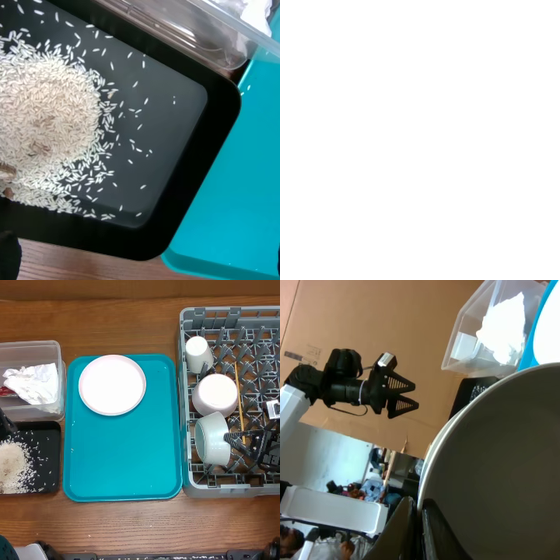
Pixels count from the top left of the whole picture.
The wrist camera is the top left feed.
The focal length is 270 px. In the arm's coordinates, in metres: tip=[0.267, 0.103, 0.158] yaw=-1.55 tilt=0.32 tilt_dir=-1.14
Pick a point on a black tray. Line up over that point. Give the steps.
Black tray: pixel (167, 108)
Where the gripper would land: (96, 130)
Error right in the image ≈ 0.068 m
Error up in the image ≈ 0.017 m
Image right, in the arm's axes = (cos(yaw), sin(yaw)) = (cos(-1.55), sin(-1.55)) = (0.021, -1.000)
Image up, in the arm's axes = (-sin(yaw), cos(yaw)) = (1.000, 0.021)
Move = error right × image right + error up × image up = 0.068 × (0.021, -1.000) + 0.017 × (1.000, 0.021) = (0.018, -0.068) m
Goal = tip + move = (0.267, 0.103) + (0.018, -0.068) = (0.285, 0.035) m
Distance to move = √(0.018² + (-0.068)²) = 0.070 m
Already lined up (within 0.02 m)? 0.070 ≥ 0.02, so no
